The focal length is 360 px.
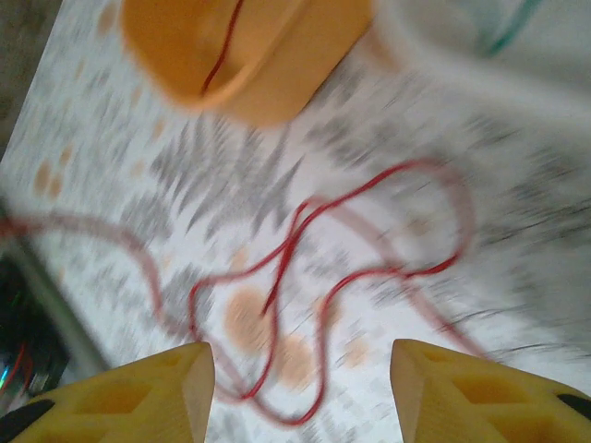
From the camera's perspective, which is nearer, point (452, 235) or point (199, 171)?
point (452, 235)

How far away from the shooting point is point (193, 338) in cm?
25.7

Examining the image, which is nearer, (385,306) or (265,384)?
(385,306)

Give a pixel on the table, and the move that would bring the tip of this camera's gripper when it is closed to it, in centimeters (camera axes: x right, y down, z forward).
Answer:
(111, 138), offset (-18.8, -11.8, 26.5)

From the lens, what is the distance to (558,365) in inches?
5.71

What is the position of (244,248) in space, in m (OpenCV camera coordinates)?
(-0.036, 0.019, 0.243)

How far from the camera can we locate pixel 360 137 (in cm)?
20.9

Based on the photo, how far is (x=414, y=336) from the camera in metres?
0.177

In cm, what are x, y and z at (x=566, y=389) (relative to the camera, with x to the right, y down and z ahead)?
(4.9, 3.1, 6.5)

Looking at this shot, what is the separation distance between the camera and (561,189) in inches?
6.03

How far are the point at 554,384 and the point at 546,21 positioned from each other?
17.0 cm

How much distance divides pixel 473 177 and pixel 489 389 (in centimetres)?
12.4

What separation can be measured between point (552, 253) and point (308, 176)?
0.132 metres

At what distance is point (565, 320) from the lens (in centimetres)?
14.6

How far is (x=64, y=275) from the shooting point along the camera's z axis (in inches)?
14.53

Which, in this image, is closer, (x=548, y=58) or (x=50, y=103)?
(x=548, y=58)

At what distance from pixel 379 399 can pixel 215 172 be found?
18.6cm

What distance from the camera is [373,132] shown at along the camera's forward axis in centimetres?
20.5
